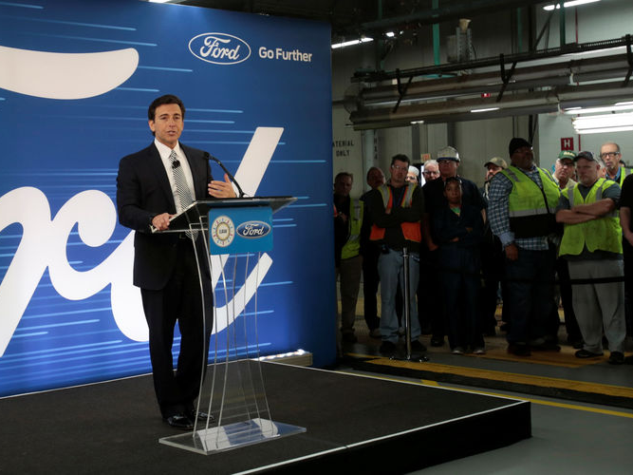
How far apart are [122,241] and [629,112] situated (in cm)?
659

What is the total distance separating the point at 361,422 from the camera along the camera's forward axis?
13.2ft

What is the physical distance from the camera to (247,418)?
3.76m

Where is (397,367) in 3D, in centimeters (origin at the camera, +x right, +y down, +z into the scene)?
(61, 98, 619)

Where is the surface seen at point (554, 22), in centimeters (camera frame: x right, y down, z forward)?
(347, -313, 1190)

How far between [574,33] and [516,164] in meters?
6.07

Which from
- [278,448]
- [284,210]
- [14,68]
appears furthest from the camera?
[284,210]

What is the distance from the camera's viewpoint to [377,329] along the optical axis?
26.5 feet

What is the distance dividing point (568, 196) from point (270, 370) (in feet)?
9.72

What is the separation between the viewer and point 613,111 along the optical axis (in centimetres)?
1048

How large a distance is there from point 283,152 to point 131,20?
141 centimetres

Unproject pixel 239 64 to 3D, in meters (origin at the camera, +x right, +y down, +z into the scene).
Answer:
(-0.55, -1.24, 5.89)

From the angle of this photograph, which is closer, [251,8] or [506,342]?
[506,342]

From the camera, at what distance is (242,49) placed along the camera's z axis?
5897 mm

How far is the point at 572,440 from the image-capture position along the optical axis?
4.24 metres

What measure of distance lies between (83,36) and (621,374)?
4.27 meters

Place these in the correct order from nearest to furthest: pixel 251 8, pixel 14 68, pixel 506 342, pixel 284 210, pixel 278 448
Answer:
1. pixel 278 448
2. pixel 14 68
3. pixel 284 210
4. pixel 506 342
5. pixel 251 8

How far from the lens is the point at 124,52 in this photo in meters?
5.37

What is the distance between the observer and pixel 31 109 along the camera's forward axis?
5.01 metres

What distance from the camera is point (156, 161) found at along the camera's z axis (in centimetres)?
400

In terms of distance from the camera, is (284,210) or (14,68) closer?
(14,68)

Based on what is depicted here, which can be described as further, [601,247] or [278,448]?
[601,247]

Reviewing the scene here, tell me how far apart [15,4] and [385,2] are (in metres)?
8.49
